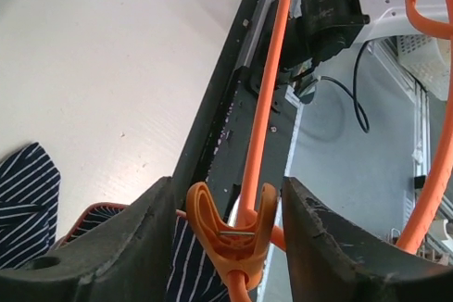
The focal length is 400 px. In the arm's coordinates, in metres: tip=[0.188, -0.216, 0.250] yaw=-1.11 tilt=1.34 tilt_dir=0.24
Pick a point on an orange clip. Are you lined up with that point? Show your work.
Orange clip: at (234, 245)
Going straight down, the gripper lands at: (27, 240)
Error right in the picture: about 0.006 m
Error up in the picture: about -0.022 m
Picture right, in the arm's axes = (cos(yaw), sin(yaw)) = (cos(-1.11), sin(-1.11)) = (0.445, -0.896)
Picture up, in the arm's axes = (-sin(yaw), cos(yaw)) = (0.896, 0.445)
Move = error right * picture right + error up * picture up = 0.006 * (0.445, -0.896) + (-0.022) * (0.896, 0.445) = (-0.017, -0.015) m
Goal = tip + move = (0.188, -0.216) + (-0.017, -0.015) = (0.171, -0.231) m
Length of the move = sqrt((-0.017)^2 + (-0.015)^2) = 0.023 m
Lined up (within 0.02 m)? 0.023 >= 0.02, so no
